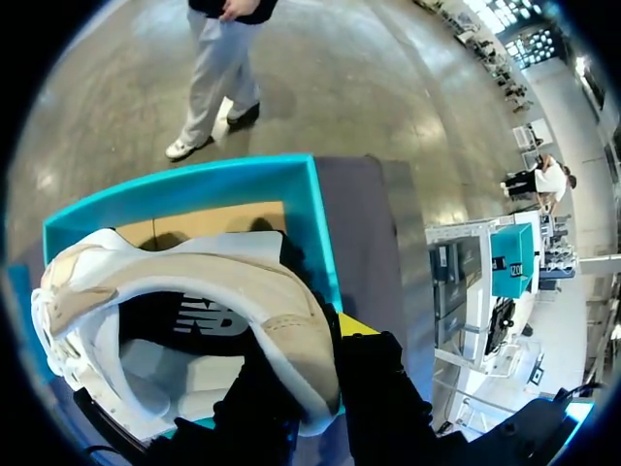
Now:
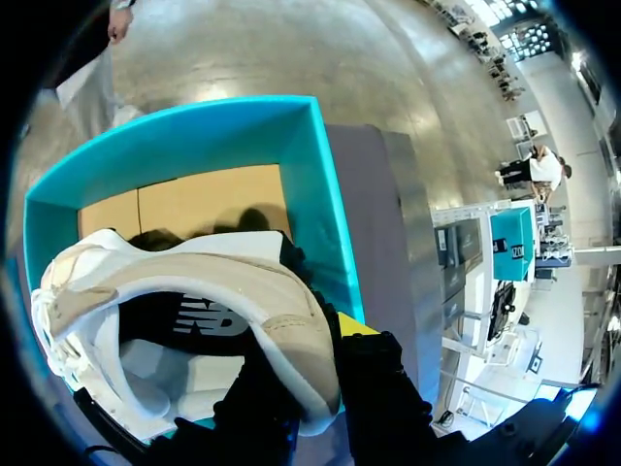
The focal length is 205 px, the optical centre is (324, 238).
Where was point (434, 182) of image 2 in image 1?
[438, 195]
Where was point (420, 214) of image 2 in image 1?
[416, 240]
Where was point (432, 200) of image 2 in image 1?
[435, 215]
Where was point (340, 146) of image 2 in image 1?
[339, 180]
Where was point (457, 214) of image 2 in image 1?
[458, 231]
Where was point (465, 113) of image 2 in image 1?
[471, 124]
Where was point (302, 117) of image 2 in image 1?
[299, 173]
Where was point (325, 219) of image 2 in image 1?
[319, 266]
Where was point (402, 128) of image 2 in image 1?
[407, 143]
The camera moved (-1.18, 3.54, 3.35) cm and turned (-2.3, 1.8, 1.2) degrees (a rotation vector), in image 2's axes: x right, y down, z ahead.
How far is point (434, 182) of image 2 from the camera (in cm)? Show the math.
In image 1: (438, 195)
Lens distortion: too large to triangulate
Depth ≈ 162.0 cm
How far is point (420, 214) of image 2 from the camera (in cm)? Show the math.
In image 1: (416, 240)
Lens distortion: too large to triangulate
Depth ≈ 39.3 cm
